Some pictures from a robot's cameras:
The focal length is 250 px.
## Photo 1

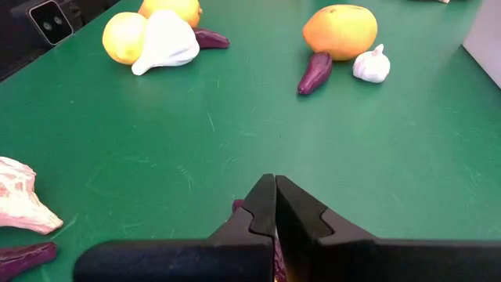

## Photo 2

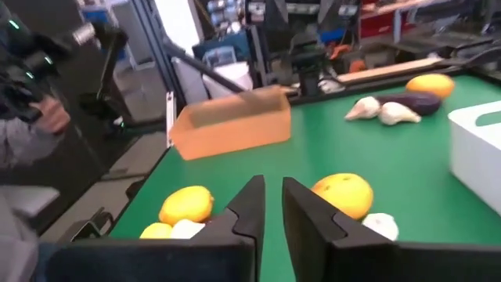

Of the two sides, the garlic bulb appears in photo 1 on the right.
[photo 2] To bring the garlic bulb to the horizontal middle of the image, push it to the left.
